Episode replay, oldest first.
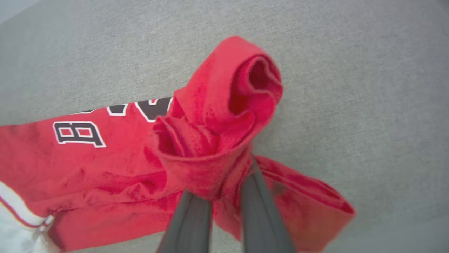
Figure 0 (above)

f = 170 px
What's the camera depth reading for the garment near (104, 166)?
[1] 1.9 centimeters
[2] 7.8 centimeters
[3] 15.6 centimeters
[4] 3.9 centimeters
[3] 15.6 centimeters
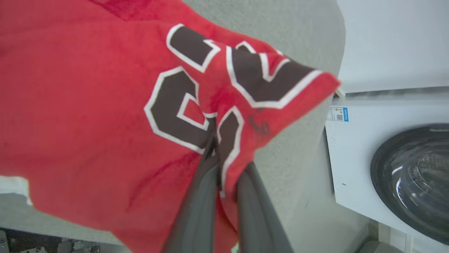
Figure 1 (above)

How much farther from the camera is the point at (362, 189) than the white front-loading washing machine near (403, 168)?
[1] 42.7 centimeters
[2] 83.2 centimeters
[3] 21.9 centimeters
[3] 21.9 centimeters
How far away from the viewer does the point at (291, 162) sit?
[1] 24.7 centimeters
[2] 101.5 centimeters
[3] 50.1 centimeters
[1] 24.7 centimeters
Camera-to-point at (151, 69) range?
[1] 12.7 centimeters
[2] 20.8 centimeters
[1] 12.7 centimeters
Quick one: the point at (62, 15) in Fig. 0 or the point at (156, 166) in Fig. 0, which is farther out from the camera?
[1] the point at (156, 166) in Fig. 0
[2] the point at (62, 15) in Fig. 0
[2] the point at (62, 15) in Fig. 0
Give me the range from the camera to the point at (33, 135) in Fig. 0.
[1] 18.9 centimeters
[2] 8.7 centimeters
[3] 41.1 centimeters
[1] 18.9 centimeters
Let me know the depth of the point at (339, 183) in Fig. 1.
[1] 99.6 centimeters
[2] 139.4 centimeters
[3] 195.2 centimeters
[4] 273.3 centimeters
[1] 99.6 centimeters
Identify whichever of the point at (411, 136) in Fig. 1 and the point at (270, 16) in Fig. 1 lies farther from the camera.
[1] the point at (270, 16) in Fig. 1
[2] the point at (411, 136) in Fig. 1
[2] the point at (411, 136) in Fig. 1
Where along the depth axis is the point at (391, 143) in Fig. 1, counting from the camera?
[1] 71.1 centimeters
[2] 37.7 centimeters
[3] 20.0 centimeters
[1] 71.1 centimeters
